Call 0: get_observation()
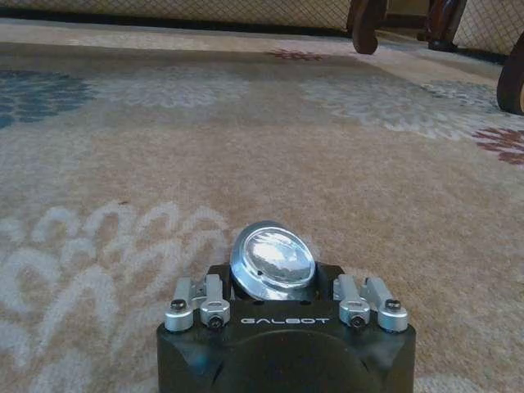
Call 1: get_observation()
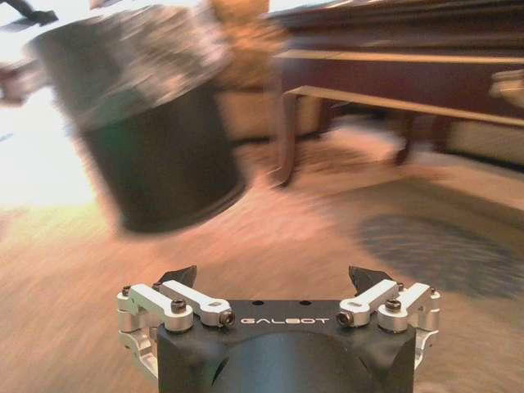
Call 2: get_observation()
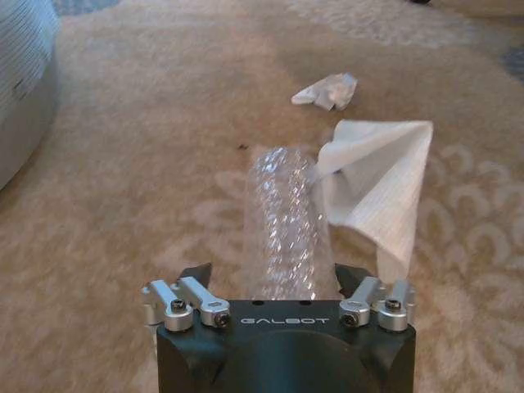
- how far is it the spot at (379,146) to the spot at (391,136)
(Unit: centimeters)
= 1.4
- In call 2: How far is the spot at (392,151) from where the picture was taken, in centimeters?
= 29.3
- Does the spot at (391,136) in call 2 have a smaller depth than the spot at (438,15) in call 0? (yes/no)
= yes
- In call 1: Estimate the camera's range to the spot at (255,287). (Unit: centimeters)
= 56.7
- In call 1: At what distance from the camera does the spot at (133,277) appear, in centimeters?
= 56.9
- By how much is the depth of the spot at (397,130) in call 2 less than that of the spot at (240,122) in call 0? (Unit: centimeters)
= 22.9
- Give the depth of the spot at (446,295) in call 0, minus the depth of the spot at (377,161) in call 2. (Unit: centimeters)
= -5.6
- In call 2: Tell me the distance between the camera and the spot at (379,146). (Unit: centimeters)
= 29.5
